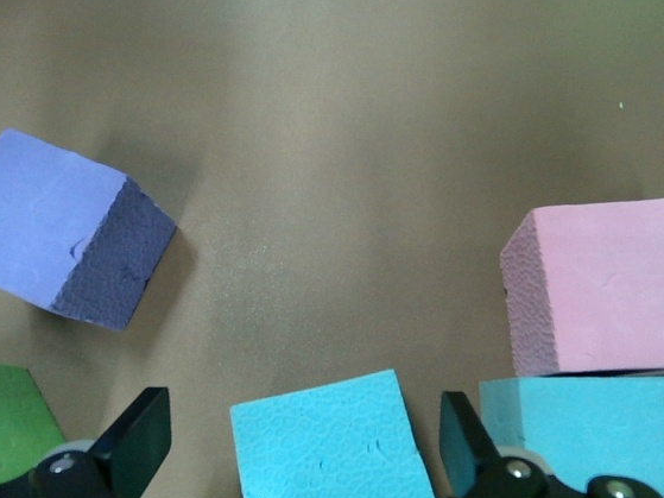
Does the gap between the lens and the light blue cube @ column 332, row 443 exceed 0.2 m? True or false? False.
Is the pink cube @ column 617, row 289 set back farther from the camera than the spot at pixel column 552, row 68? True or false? False.
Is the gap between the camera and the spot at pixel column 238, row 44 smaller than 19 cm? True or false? False.
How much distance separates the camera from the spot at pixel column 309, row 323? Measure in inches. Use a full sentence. The range from the camera to the spot at pixel column 309, row 323 is 8.5 in.
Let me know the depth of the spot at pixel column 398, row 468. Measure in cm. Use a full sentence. The estimated depth of the spot at pixel column 398, row 468 from the camera is 14.9 cm.
